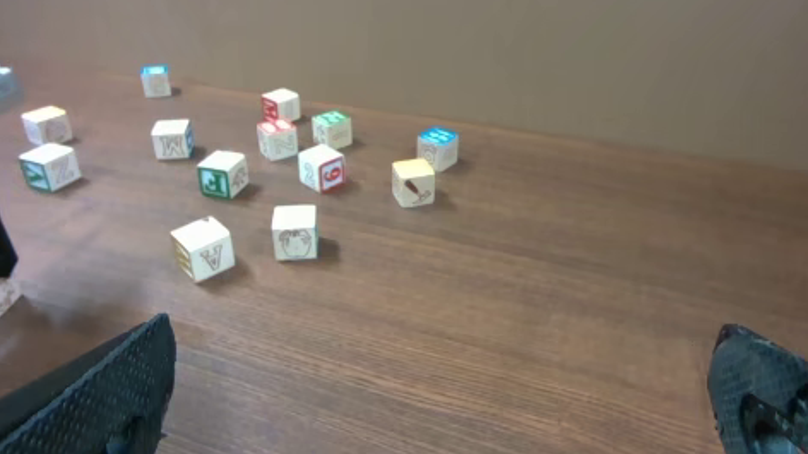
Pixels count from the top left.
In the comparison between the cream cube seen at (202, 237) and the green-and-white cube seen at (221, 168), the closer to the camera is the cream cube.
The physical width of the green-and-white cube seen at (221, 168) comes out to 4.1 cm.
The cream cube seen at (202, 237) is roughly 3.9 cm across.
